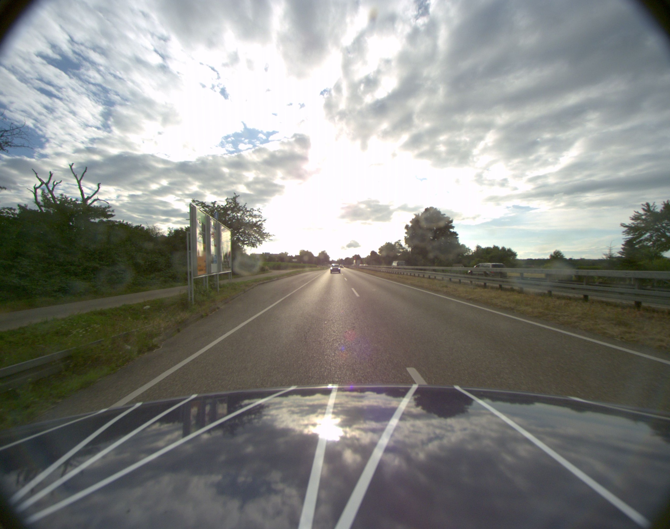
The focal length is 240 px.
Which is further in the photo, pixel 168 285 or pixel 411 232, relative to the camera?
pixel 411 232

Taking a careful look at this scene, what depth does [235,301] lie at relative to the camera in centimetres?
1099

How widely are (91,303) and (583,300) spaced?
19.5 meters

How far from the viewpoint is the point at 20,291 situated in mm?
9512

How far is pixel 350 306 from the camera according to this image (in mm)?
9217

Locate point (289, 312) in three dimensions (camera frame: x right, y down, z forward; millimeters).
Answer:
(-1660, 1622, 8361)

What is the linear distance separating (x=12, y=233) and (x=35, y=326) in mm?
7359

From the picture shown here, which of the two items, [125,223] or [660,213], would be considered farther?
[660,213]

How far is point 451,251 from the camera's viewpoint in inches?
1801

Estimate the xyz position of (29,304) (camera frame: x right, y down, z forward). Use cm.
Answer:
(-1173, 141, 901)

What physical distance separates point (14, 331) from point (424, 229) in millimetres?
49454

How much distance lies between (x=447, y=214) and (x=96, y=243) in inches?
2077

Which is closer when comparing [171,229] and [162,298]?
[162,298]

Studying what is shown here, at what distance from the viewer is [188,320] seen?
6.76m

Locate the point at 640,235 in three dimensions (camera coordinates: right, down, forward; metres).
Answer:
(57.86, -5.97, 44.77)

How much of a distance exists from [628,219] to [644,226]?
11.5 ft

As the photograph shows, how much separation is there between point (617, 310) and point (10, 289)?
21.0 m

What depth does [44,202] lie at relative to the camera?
14.2 meters

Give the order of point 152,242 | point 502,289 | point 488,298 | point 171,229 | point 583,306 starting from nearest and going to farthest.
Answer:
1. point 583,306
2. point 488,298
3. point 502,289
4. point 152,242
5. point 171,229

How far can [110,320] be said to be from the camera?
764 centimetres

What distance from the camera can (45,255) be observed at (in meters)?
11.9

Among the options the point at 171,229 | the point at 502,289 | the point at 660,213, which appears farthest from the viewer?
the point at 660,213

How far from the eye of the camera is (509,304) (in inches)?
321
